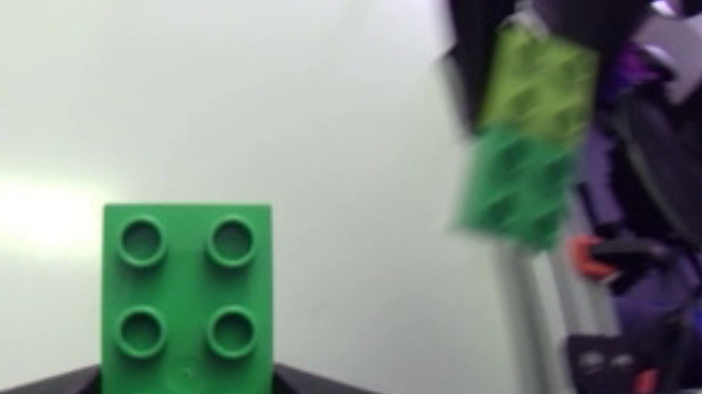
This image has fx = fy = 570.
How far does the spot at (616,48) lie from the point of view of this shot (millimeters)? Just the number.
172

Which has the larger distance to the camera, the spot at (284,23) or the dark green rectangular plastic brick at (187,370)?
spot at (284,23)

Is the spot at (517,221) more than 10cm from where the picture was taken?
yes

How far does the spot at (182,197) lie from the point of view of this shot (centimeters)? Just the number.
28.9

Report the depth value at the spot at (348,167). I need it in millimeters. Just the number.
367

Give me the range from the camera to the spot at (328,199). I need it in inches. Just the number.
13.5

